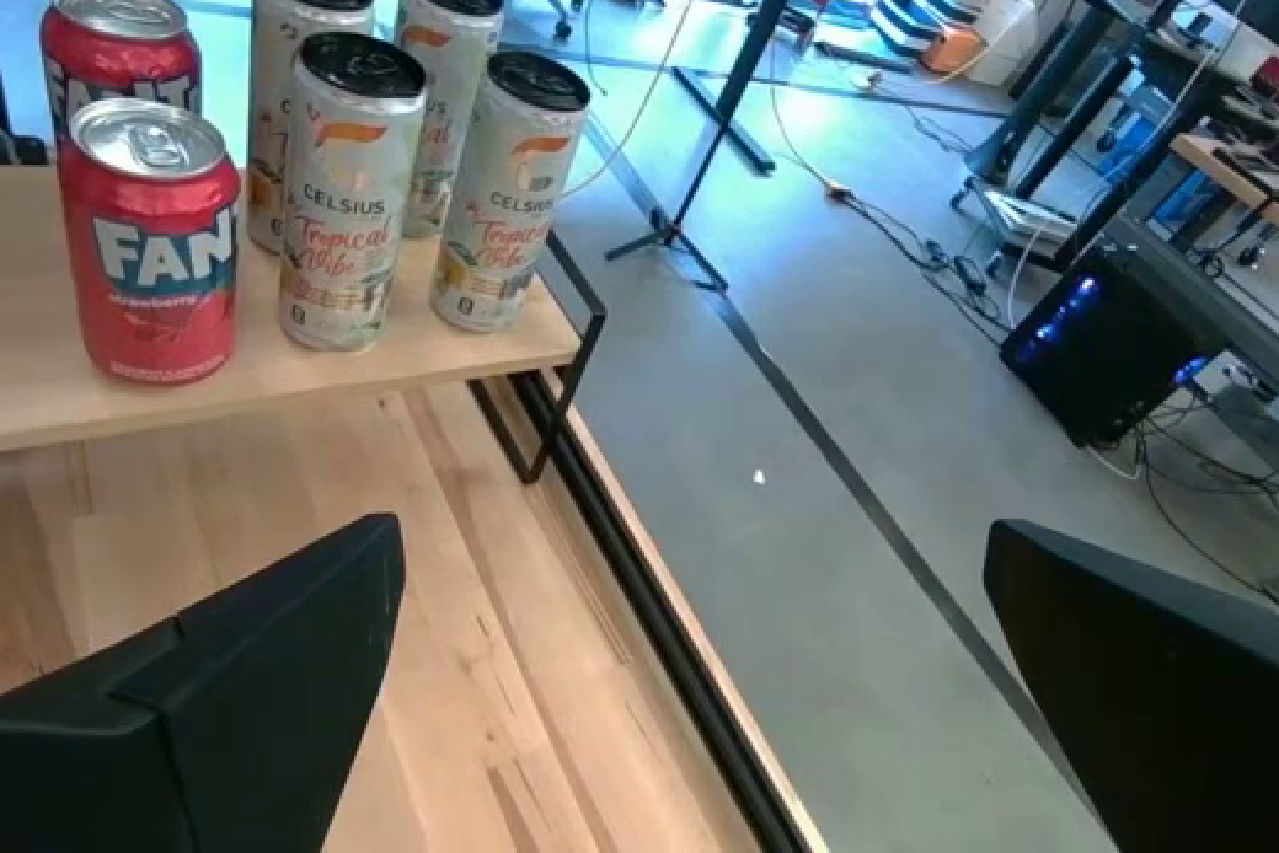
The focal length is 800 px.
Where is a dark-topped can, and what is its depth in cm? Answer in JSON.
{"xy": [360, 79], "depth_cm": 34.2}
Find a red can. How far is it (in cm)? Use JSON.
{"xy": [119, 45], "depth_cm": 35.8}
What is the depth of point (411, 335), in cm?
46.9
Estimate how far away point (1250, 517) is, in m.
2.726
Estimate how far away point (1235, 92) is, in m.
2.565
